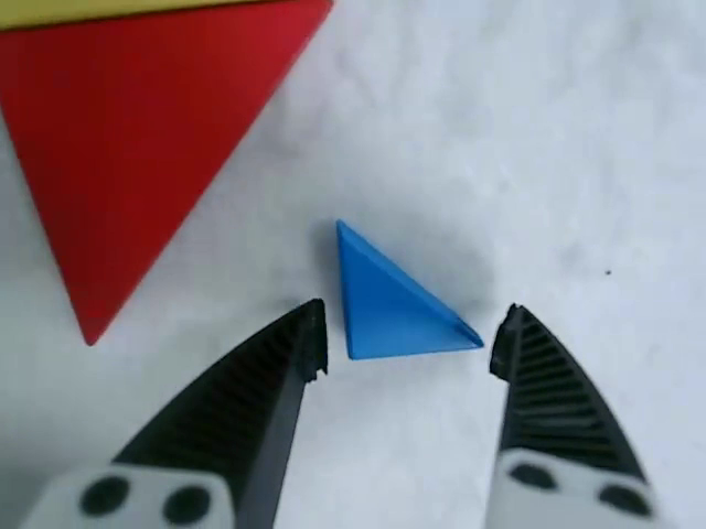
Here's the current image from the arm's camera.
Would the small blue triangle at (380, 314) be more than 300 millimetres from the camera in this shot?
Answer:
no
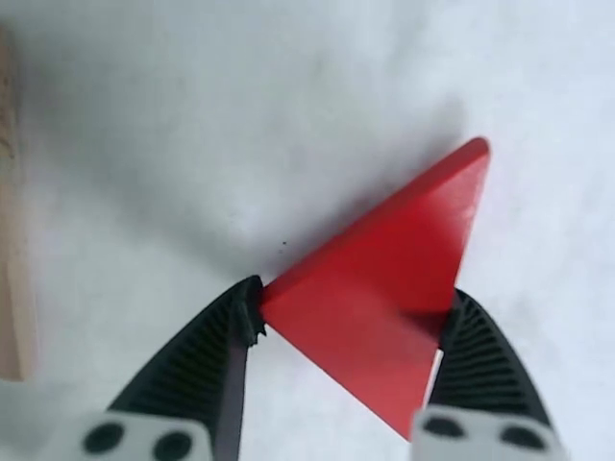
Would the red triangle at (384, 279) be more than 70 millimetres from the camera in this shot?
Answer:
yes
